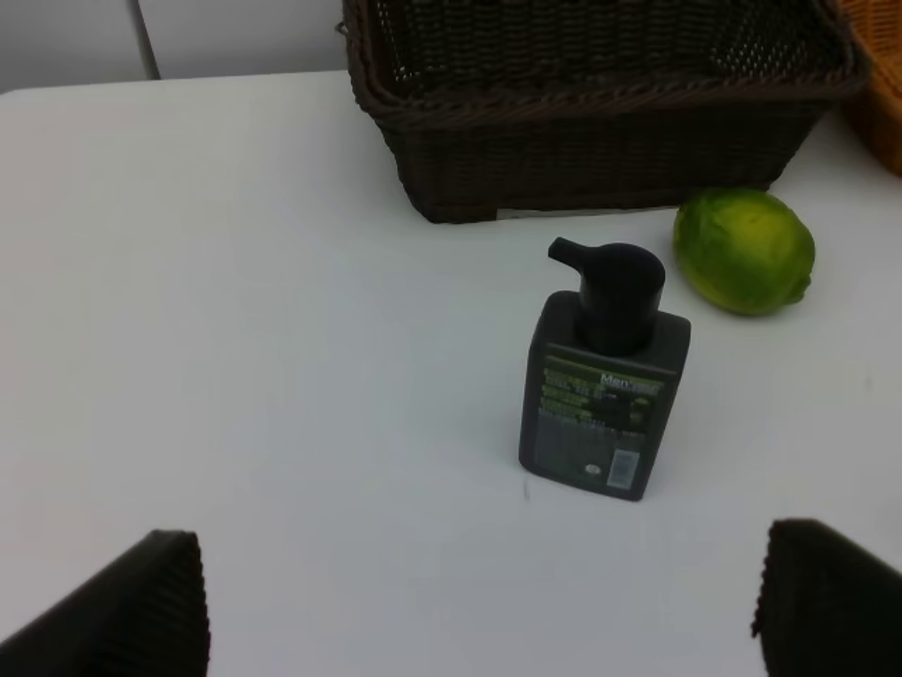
Please work out how wide the green citrus is. Report lengths in cm. Answer: The green citrus measures 7.3 cm across.
The dark bottle width in cm? Answer: Side to side, the width of the dark bottle is about 6.1 cm.
Can you see whether the dark bottle or the green citrus is farther from the camera? Answer: Of the dark bottle and the green citrus, the one with the larger depth is the green citrus.
In this picture, how far from the camera is the dark brown basket in cm? Answer: The depth of the dark brown basket is 45.7 cm.
